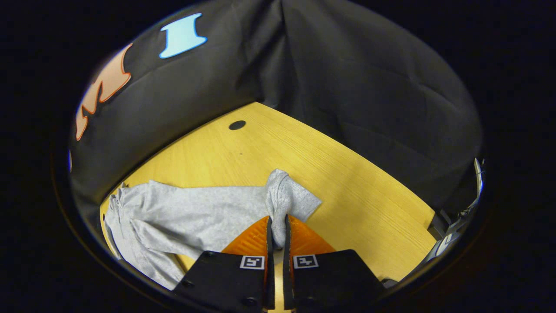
Please compute the straight-line distance between the spot at (365, 228) and the spot at (366, 185).
a) 3 inches
b) 5 inches
Answer: a)
For the bench seen at (348, 182) and the spot at (364, 201), which is farther from the camera?
a) the spot at (364, 201)
b) the bench seen at (348, 182)
Answer: b)
which one is more distant the spot at (365, 228) or the spot at (195, 125)
a) the spot at (195, 125)
b) the spot at (365, 228)
Answer: a)
The spot at (173, 113) farther than the spot at (366, 185) by?
a) 4 inches
b) 6 inches
c) 9 inches
d) 2 inches
Answer: b)
Depth to the spot at (393, 157), please.
a) 9 inches
b) 19 inches
Answer: b)
I want to know how far the spot at (279, 135) is from the camera.
a) 19 inches
b) 14 inches
Answer: b)
